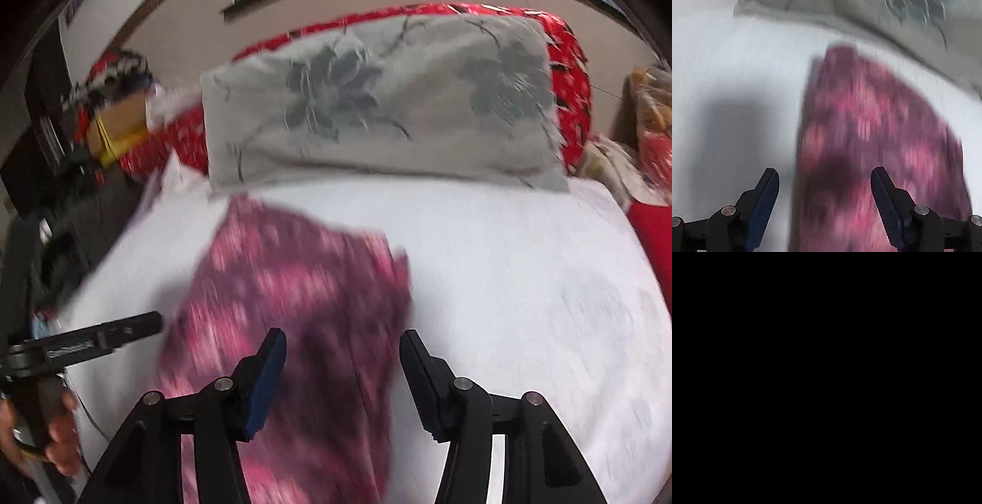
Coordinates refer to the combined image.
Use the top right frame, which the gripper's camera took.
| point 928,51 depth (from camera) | 342 mm |
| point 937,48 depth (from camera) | 337 mm |
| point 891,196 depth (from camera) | 89 mm |
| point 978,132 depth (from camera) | 347 mm |
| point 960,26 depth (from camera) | 307 mm |
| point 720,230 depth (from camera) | 62 mm |
